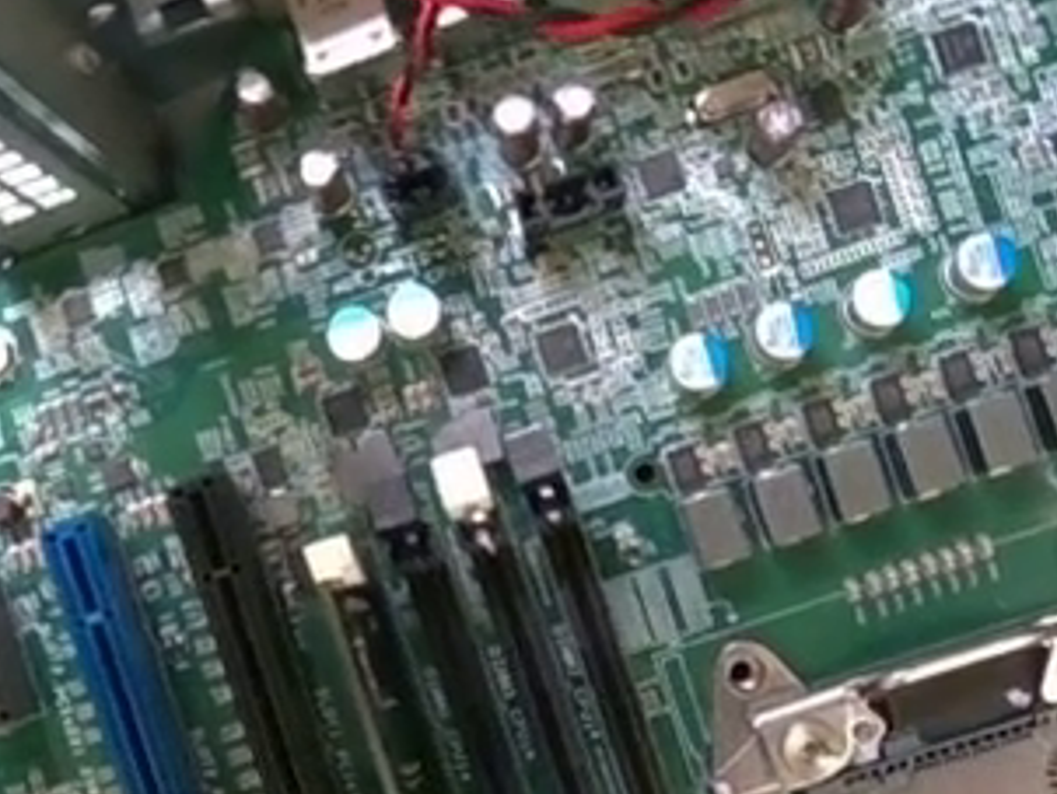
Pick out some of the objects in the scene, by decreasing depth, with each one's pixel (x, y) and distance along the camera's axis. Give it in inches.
- white plastic connector: [334, 561], 7.4 in
- white plastic connector: [463, 491], 7.4 in

